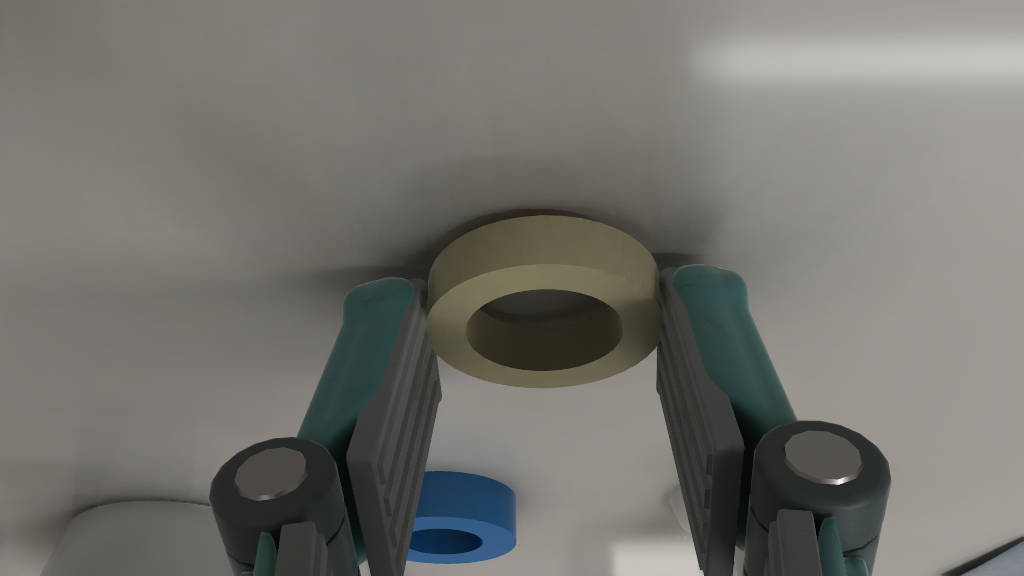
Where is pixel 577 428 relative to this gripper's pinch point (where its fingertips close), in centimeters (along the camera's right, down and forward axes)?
(1.0, 1.8, 6.5)

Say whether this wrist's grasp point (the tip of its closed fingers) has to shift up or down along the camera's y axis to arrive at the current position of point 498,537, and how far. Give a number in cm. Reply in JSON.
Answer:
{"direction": "down", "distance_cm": 5.1}

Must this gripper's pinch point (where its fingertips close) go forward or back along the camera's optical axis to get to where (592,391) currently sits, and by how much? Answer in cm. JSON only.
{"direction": "forward", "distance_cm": 5.0}

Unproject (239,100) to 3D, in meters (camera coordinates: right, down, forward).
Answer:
(-0.036, -0.025, 0.115)

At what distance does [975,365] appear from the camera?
0.176m

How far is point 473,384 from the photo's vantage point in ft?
0.600

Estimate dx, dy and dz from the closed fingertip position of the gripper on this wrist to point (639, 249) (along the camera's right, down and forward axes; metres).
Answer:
(0.015, -0.021, 0.000)

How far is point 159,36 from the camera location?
4.20 inches

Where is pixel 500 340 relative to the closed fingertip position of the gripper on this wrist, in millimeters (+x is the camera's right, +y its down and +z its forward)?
(-7, -6, 18)

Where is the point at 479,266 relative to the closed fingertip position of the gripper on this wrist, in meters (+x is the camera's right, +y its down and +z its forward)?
(-0.010, -0.018, -0.006)

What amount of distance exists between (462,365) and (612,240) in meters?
0.037

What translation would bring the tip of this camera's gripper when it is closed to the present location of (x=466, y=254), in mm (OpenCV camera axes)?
(-12, -20, -3)

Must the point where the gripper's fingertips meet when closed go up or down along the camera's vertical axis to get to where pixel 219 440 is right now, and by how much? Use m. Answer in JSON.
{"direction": "down", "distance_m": 0.021}

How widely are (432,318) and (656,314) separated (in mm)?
36

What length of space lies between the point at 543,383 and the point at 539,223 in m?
0.038

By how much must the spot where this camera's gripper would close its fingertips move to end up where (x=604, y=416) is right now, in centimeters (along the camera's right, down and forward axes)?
(1.6, 1.4, 6.0)

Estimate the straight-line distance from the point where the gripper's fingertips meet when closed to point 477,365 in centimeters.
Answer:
1.9

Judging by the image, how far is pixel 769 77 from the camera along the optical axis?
0.112 m

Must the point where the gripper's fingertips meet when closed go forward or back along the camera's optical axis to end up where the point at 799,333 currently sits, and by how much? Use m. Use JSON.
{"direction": "forward", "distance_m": 0.030}

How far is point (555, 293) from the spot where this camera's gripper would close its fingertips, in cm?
2.3
